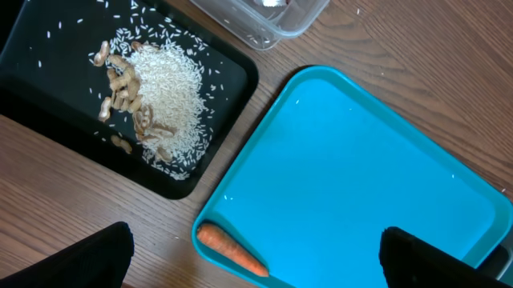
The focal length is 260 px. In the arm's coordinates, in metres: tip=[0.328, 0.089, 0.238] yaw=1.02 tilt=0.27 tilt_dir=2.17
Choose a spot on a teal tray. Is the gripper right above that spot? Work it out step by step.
Teal tray: pixel (339, 174)
Going straight down, the gripper lands at: (235, 130)
Gap right in the image ~ 0.141 m
Gap up in the image ~ -0.062 m
Image right, in the arm's axes = (cos(yaw), sin(yaw)) = (cos(1.02), sin(1.02)) = (0.523, 0.852)
Image up, in the arm's axes = (-sin(yaw), cos(yaw)) = (-0.852, 0.523)
Move = gap right * image right + gap up * image up = 0.141 * (0.523, 0.852) + (-0.062) * (-0.852, 0.523) = (0.127, 0.088) m
Target = tip + move = (0.328, 0.089) + (0.127, 0.088) = (0.455, 0.177) m
Length of the move = sqrt(0.127**2 + 0.088**2) = 0.155 m
Lined up (within 0.02 m)? 0.155 >= 0.02, so no
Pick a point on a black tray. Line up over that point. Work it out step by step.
Black tray: pixel (49, 102)
Going straight down, the gripper lands at: (235, 130)
Gap right in the image ~ -0.219 m
Gap up in the image ~ 0.035 m
Image right, in the arm's axes = (cos(yaw), sin(yaw)) = (cos(1.02), sin(1.02)) = (0.523, 0.852)
Image up, in the arm's axes = (-sin(yaw), cos(yaw)) = (-0.852, 0.523)
Move = gap right * image right + gap up * image up = -0.219 * (0.523, 0.852) + 0.035 * (-0.852, 0.523) = (-0.144, -0.168) m
Target = tip + move = (0.328, 0.089) + (-0.144, -0.168) = (0.184, -0.079) m
Length of the move = sqrt((-0.144)**2 + (-0.168)**2) = 0.221 m
Lined up to begin with (within 0.02 m)? 0.221 >= 0.02, so no
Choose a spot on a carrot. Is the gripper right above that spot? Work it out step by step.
Carrot: pixel (214, 238)
Going straight down, the gripper lands at: (235, 130)
Gap right in the image ~ -0.029 m
Gap up in the image ~ -0.140 m
Image right, in the arm's axes = (cos(yaw), sin(yaw)) = (cos(1.02), sin(1.02)) = (0.523, 0.852)
Image up, in the arm's axes = (-sin(yaw), cos(yaw)) = (-0.852, 0.523)
Move = gap right * image right + gap up * image up = -0.029 * (0.523, 0.852) + (-0.140) * (-0.852, 0.523) = (0.104, -0.098) m
Target = tip + move = (0.328, 0.089) + (0.104, -0.098) = (0.432, -0.009) m
Length of the move = sqrt(0.104**2 + (-0.098)**2) = 0.143 m
Lined up (within 0.02 m)? 0.143 >= 0.02, so no
